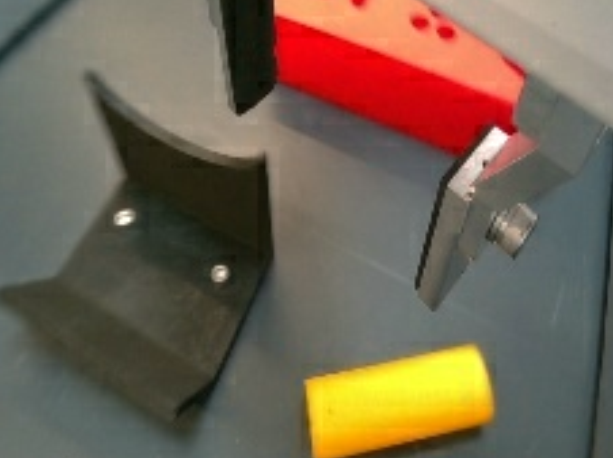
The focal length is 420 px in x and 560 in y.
the short yellow cylinder at [427, 397] tip-to-tip length = 9.8 cm.
measured depth of the short yellow cylinder at [427, 397] = 22.6 cm.
